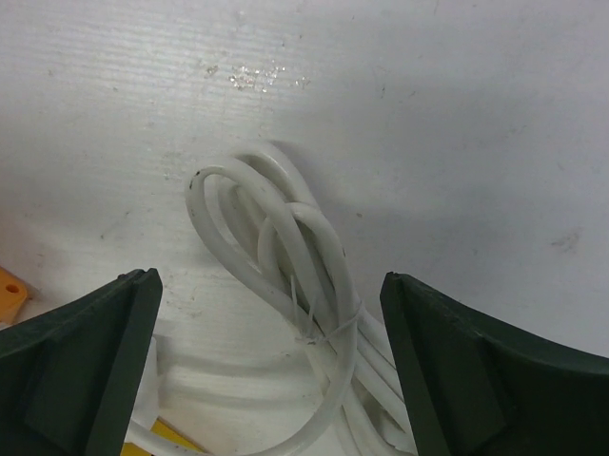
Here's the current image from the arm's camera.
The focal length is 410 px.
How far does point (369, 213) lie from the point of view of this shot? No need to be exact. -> 18 cm.
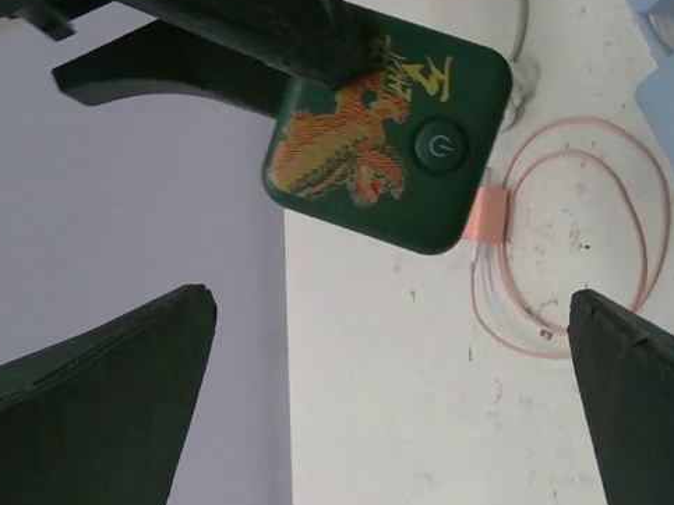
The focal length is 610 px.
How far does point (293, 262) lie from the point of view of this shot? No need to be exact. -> 79 cm.
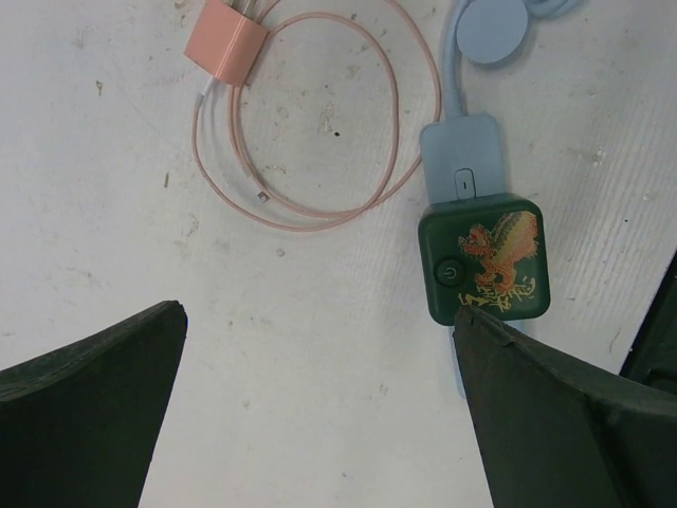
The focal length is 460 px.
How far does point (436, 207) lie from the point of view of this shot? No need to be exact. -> 24 cm.
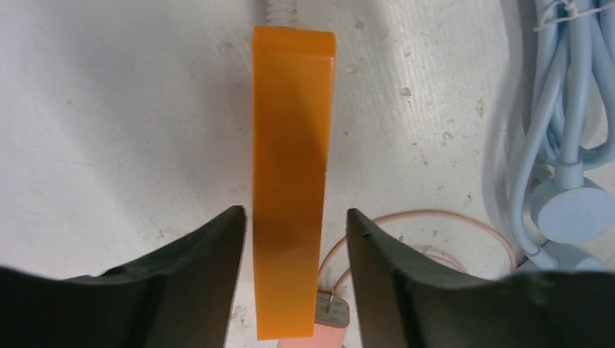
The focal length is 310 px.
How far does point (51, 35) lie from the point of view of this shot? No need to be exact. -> 15 cm.
